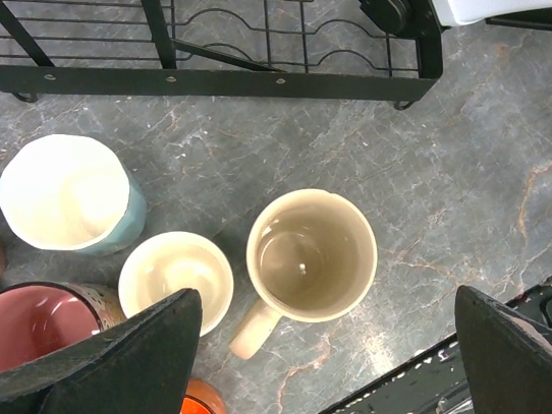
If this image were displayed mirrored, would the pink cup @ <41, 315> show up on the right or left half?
Right.
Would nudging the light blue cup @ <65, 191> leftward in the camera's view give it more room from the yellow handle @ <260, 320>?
Yes.
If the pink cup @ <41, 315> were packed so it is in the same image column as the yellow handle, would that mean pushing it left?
No.
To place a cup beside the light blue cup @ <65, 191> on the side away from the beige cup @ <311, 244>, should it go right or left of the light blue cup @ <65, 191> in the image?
Left.
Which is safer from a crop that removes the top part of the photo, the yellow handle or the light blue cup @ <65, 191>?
The yellow handle.
